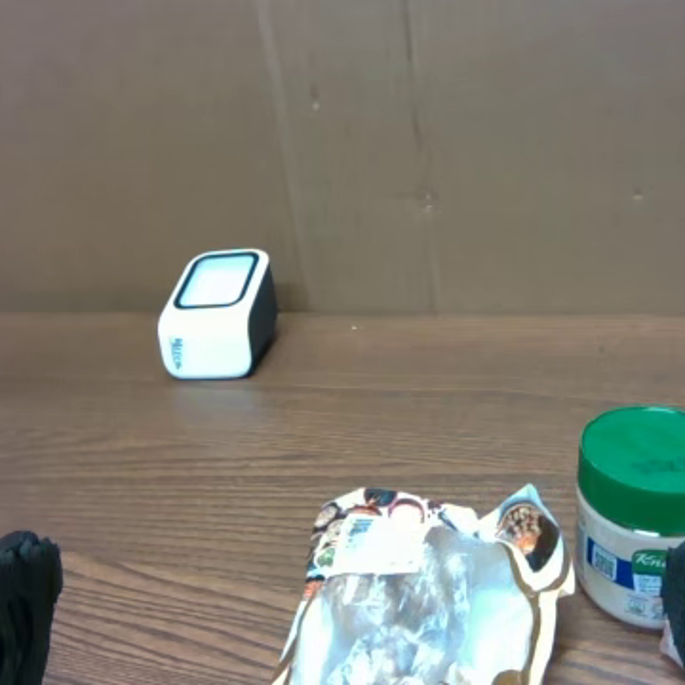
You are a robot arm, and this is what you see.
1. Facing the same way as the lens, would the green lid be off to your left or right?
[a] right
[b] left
[a]
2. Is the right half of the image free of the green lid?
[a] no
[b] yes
[a]
